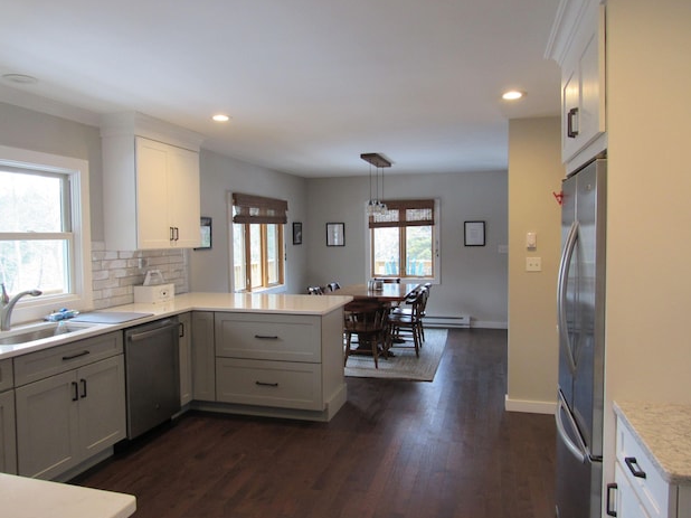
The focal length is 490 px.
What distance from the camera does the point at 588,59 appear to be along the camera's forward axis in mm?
1836

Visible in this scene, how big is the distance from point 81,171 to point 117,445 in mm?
1961

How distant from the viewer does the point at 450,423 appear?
12.1 feet

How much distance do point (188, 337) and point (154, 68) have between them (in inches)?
80.6

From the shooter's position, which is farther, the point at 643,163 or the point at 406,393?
the point at 406,393

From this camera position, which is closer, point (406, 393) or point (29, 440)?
point (29, 440)

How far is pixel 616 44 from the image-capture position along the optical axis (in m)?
1.63

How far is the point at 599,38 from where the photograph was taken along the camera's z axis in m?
1.66

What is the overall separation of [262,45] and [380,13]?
65 centimetres

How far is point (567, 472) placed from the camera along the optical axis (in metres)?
2.09

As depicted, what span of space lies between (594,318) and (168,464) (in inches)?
103

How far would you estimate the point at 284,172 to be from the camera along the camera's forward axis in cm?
726

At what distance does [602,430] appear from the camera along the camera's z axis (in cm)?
169

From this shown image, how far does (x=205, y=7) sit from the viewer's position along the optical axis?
2003 millimetres

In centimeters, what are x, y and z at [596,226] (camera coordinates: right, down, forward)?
(86, -11, 167)

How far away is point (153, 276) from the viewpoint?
421 cm

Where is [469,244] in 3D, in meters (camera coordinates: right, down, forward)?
(1.90, -0.22, 7.49)

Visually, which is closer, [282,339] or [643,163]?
[643,163]

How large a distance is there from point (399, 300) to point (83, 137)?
3.35 metres

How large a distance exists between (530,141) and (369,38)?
205 cm

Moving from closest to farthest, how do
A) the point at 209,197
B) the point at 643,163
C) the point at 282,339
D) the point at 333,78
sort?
1. the point at 643,163
2. the point at 333,78
3. the point at 282,339
4. the point at 209,197

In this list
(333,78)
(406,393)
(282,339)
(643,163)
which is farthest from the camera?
(406,393)

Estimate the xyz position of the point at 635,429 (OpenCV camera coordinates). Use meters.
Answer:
(0.86, 0.50, 1.44)
